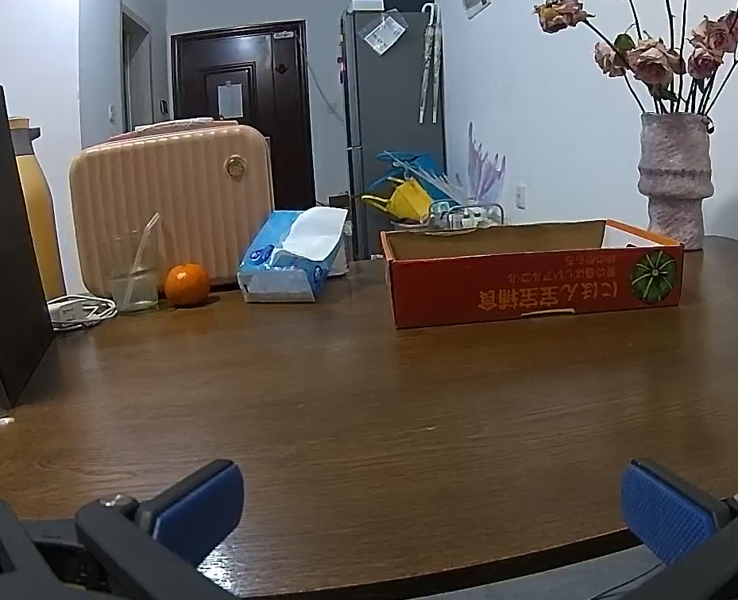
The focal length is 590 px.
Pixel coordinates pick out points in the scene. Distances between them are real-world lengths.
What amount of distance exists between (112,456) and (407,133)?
3.182 meters

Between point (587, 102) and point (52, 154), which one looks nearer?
point (587, 102)

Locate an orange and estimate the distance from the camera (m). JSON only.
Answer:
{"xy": [188, 285], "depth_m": 0.767}

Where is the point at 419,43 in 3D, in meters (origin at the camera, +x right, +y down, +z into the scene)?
(0.263, -1.494, 3.227)

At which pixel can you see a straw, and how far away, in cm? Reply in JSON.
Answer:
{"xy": [134, 270], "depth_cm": 77.9}

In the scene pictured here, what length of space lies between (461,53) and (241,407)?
277.8cm

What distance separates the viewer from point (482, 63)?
2.557 metres

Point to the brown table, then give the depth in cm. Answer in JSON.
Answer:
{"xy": [358, 416], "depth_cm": 41.3}

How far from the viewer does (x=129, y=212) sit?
79.9 cm

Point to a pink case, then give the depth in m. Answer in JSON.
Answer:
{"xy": [171, 208], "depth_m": 0.810}

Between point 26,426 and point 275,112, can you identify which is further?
point 275,112

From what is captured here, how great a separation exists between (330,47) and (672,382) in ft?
16.189

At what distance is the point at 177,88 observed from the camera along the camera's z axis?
4.715m

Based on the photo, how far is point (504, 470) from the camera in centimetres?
32.6

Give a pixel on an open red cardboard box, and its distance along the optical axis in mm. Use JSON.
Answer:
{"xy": [532, 280], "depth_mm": 588}

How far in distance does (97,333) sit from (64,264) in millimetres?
2514

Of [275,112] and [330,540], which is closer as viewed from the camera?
[330,540]

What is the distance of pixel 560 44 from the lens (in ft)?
5.692

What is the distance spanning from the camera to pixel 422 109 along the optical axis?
3.319 meters

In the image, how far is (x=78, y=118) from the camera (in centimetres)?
265.5

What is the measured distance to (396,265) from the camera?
58.3 cm

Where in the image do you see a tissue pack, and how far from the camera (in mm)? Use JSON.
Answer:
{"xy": [294, 257], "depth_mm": 713}

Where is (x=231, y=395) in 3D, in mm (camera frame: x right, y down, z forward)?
(-112, 76, 471)
